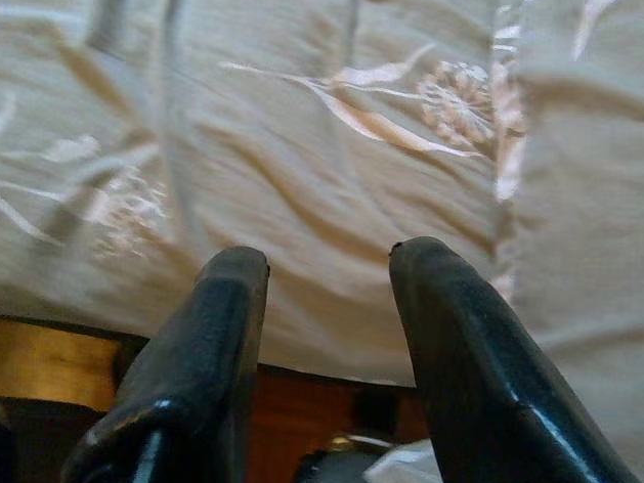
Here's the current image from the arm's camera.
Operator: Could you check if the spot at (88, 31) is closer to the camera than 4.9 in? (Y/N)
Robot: N
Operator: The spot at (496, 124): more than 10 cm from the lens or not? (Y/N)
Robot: Y
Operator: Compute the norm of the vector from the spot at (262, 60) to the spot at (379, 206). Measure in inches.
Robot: 4.9 in
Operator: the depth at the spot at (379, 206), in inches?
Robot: 10.0 in
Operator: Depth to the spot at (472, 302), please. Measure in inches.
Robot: 2.7 in
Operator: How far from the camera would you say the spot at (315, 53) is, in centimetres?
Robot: 27.2 cm
